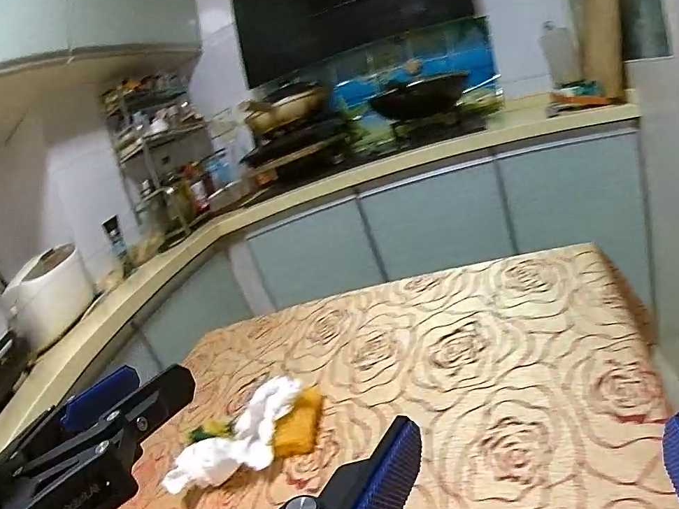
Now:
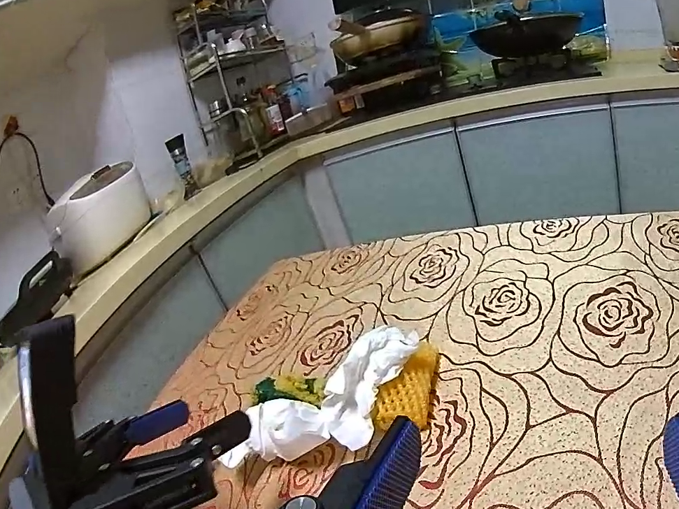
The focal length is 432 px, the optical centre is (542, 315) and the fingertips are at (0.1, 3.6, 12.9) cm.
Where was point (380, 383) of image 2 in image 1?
[276, 419]
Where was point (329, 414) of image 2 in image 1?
[241, 445]
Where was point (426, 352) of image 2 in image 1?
[312, 394]
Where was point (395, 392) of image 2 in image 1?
[287, 425]
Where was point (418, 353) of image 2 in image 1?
[304, 395]
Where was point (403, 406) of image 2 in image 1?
[294, 435]
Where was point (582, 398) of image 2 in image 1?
[424, 417]
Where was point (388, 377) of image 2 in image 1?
[281, 414]
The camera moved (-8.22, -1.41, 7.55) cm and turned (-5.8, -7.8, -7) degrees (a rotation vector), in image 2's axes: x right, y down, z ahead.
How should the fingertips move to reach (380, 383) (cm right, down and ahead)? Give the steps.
Same point in image 1: (276, 419)
Lens distortion: too large to triangulate
Depth ~ 26.1 cm
Right of the camera ~ -10.4 cm
Down from the camera ~ 4.4 cm
Offset = (right, down, depth) - fingertips = (-10.4, 4.4, 26.1) - (0.1, 3.6, 12.9) = (-10.5, 0.8, 13.2) cm
Between the fingers? no
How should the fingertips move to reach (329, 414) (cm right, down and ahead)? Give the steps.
Same point in image 1: (241, 445)
Lens distortion: too large to triangulate
Depth ~ 24.4 cm
Right of the camera ~ -13.5 cm
Down from the camera ~ 6.3 cm
Offset = (right, down, depth) - fingertips = (-13.5, 6.3, 24.4) - (0.1, 3.6, 12.9) = (-13.6, 2.7, 11.5) cm
Between the fingers? no
